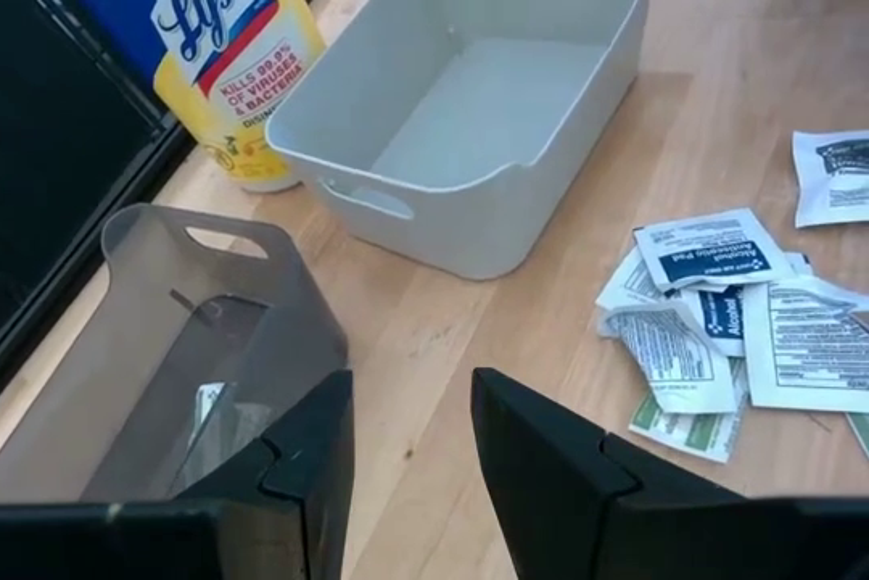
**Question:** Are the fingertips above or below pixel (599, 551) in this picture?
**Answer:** above

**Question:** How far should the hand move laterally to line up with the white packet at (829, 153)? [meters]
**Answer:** right 0.198 meters

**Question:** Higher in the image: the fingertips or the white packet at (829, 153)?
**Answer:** the white packet at (829, 153)

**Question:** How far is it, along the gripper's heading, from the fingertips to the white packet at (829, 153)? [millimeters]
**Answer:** approx. 142 millimeters

